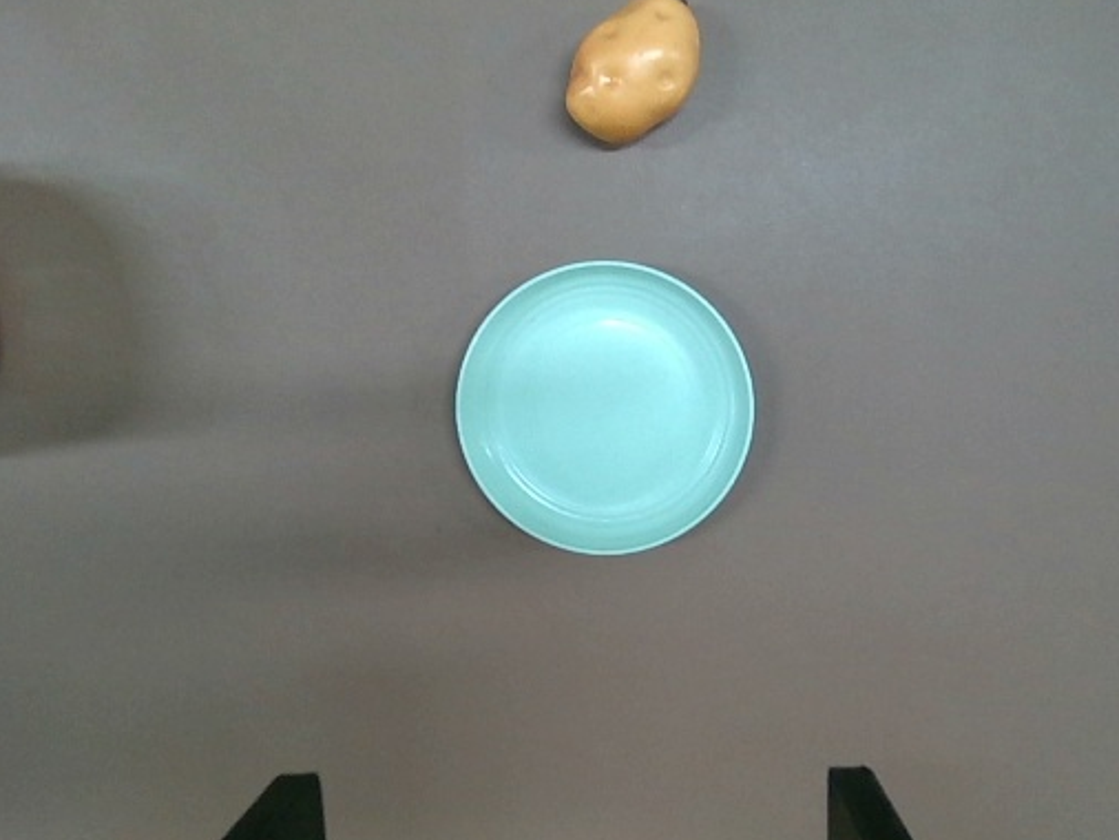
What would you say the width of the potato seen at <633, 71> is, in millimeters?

91 mm.

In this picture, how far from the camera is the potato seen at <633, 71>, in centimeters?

49.0 cm.

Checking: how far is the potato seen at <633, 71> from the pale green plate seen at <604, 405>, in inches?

8.1 in.

